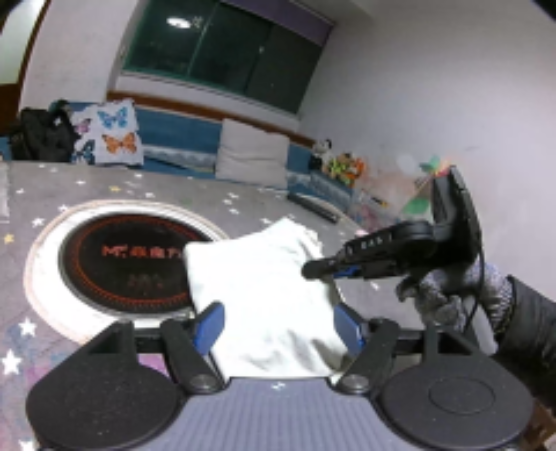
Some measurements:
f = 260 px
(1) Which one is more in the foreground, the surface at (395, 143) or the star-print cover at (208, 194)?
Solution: The star-print cover at (208, 194)
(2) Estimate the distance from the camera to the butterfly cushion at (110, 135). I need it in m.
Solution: Approximately 1.27 m
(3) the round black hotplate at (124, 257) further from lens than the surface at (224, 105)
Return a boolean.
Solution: False
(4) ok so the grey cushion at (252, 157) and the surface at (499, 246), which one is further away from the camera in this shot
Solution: The grey cushion at (252, 157)
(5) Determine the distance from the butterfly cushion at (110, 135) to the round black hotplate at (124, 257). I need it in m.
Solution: Approximately 1.41 m
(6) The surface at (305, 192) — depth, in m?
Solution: Approximately 2.16 m
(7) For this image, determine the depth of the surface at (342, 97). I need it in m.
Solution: Approximately 2.35 m
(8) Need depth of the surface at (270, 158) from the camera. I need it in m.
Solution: Approximately 2.00 m
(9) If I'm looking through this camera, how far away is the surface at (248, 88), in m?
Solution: Approximately 2.57 m
